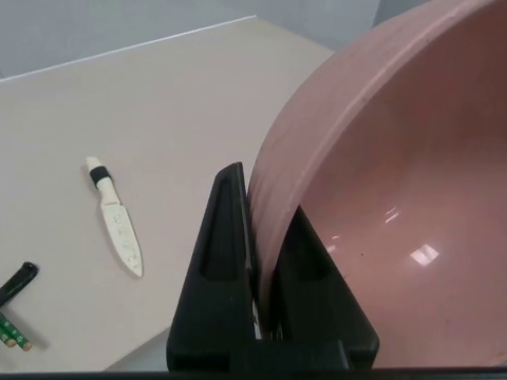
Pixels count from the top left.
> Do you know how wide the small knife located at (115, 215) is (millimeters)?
That'd be about 28 mm.
